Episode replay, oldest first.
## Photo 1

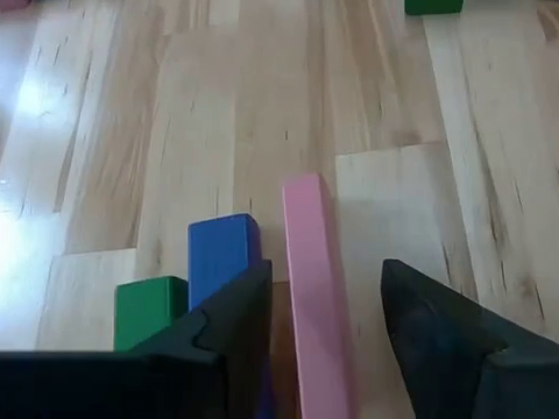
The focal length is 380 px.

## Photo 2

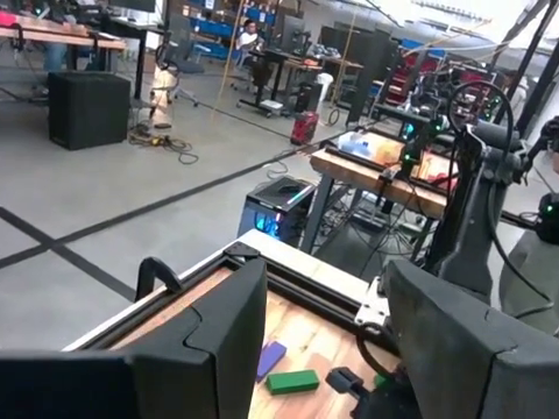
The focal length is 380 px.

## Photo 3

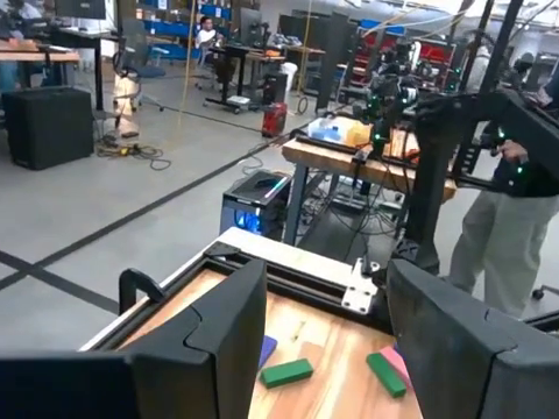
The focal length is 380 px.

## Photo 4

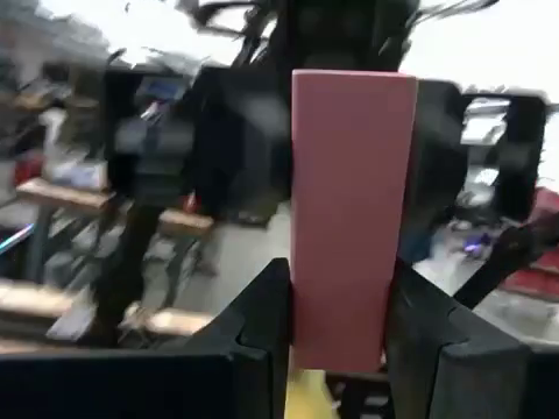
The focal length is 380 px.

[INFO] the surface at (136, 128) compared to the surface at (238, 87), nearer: the surface at (238, 87)
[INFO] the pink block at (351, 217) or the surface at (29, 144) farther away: the surface at (29, 144)
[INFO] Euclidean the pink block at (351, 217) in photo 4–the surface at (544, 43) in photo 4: 3.96 metres
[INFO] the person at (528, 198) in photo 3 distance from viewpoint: 1.34 metres
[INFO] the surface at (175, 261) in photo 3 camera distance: 2.27 metres
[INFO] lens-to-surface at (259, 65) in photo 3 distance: 5.43 metres
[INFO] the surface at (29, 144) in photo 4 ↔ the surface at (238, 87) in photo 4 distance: 5.59 metres
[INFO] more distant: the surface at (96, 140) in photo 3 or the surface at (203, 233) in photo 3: the surface at (96, 140) in photo 3
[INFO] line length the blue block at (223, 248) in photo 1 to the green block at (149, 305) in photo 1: 0.03 metres
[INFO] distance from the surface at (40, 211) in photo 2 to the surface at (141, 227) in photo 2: 0.60 metres
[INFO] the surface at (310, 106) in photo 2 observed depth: 5.37 metres
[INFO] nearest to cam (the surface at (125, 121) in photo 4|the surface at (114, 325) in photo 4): the surface at (125, 121) in photo 4
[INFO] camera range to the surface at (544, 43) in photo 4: 3.05 metres
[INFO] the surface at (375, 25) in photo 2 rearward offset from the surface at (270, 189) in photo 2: 2.49 metres
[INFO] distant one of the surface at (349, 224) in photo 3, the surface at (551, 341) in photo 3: the surface at (349, 224) in photo 3
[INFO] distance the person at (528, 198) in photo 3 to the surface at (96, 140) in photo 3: 3.74 metres
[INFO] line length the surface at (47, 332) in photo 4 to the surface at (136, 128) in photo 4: 0.62 metres
